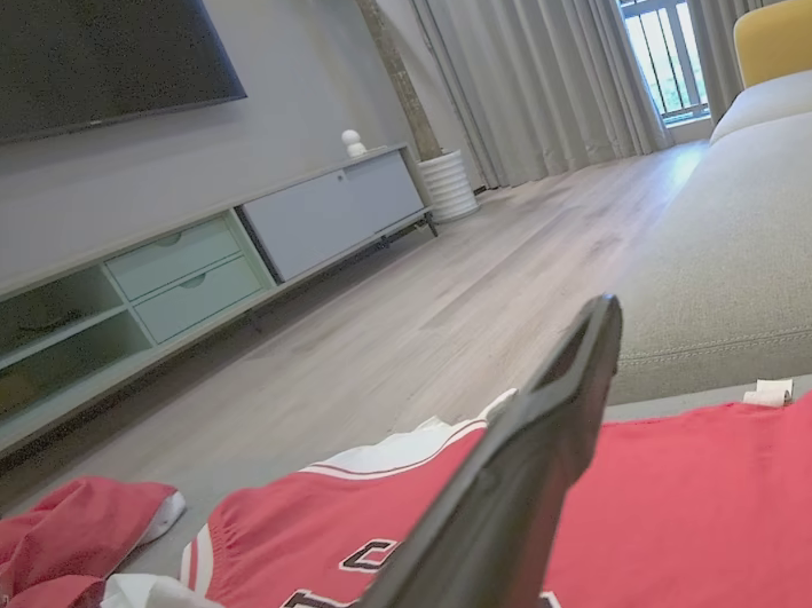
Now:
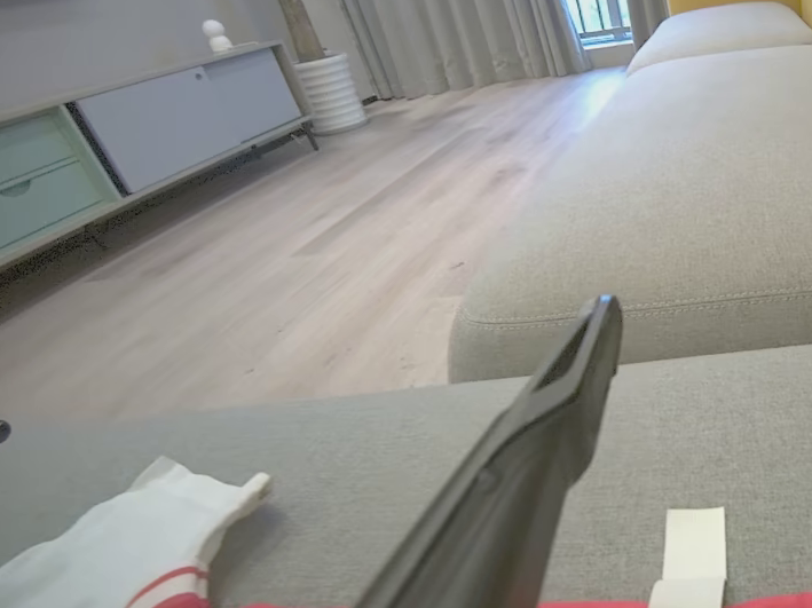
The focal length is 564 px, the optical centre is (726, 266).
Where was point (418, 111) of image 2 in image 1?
[522, 196]
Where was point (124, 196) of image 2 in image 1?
[278, 284]
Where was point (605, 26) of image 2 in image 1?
[684, 105]
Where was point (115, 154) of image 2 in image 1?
[271, 248]
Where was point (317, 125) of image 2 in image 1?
[436, 214]
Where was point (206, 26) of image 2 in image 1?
[345, 136]
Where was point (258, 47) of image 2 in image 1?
[387, 150]
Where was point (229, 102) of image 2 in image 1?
[365, 199]
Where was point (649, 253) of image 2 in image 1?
[751, 290]
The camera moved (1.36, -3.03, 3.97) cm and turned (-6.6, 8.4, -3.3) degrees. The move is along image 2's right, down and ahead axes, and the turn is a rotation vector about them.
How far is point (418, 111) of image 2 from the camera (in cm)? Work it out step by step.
Match in image 1: (522, 196)
Lens distortion: small
Without the rotation = (522, 196) rotated by (6.6, -8.4, 3.3) degrees = (423, 106)
Disparity in x = 423 - 418 = 5 px, too small to triangulate
Depth ≈ 301.9 cm
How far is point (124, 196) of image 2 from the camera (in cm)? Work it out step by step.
Match in image 1: (278, 284)
Lens distortion: too large to triangulate
Depth ≈ 172.6 cm
